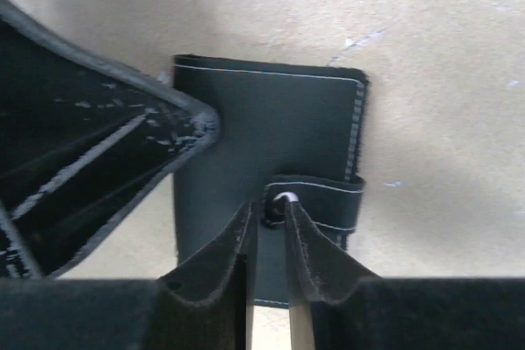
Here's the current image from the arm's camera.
50 mm forward along the gripper axis — would that still leave it short of the black bifold stitched card holder seen at (290, 107)?
no

For the black bifold stitched card holder seen at (290, 107), what's the left/right correction for the gripper? I need it in mm. Roughly is fine.
8 right

